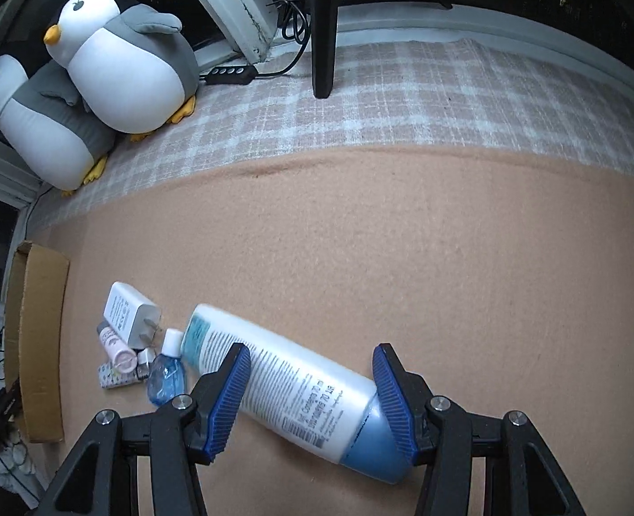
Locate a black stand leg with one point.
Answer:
[325,30]

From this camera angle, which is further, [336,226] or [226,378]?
[336,226]

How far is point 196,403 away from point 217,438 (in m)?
0.013

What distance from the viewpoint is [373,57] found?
0.199 metres

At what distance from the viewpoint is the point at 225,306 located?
16.7cm

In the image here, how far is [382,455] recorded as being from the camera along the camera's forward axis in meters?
0.087

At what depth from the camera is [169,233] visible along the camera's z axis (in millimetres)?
200

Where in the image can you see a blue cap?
[378,446]

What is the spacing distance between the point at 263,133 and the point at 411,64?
143 millimetres

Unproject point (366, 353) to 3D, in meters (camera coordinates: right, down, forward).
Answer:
(0.027, 0.050, 0.137)

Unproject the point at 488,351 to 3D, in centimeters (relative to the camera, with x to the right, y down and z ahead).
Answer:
(9.1, 4.8, 11.9)

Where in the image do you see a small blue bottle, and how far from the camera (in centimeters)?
(166,377), 15.2 centimeters

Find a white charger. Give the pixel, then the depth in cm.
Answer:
(129,314), 16.2 cm

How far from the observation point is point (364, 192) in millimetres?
162

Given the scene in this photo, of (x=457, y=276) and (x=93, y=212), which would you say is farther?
(x=93, y=212)

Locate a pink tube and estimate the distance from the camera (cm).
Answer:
(115,348), 15.0 cm

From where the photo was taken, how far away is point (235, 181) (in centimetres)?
19.3

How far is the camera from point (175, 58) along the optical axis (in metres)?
0.189

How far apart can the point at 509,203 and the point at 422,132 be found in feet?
0.245

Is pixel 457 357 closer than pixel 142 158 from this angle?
Yes

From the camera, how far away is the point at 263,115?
208 mm

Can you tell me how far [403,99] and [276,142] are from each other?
4.03 inches
